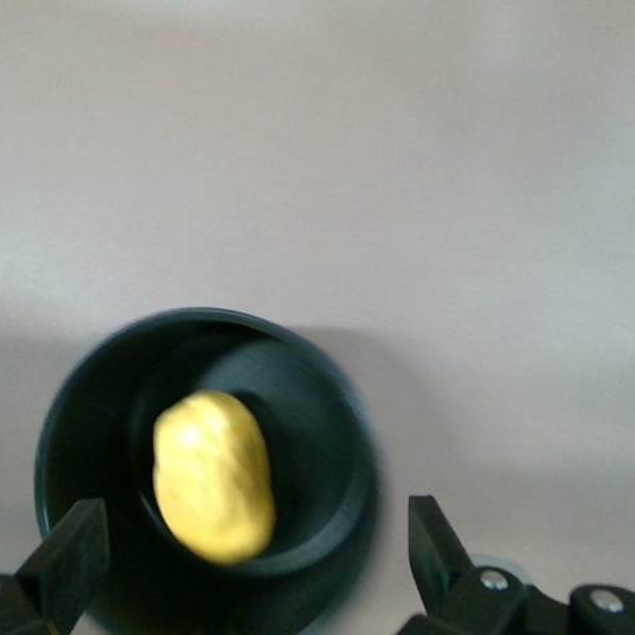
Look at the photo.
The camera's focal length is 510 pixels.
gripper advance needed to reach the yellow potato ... 4.1 inches
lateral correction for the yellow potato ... left
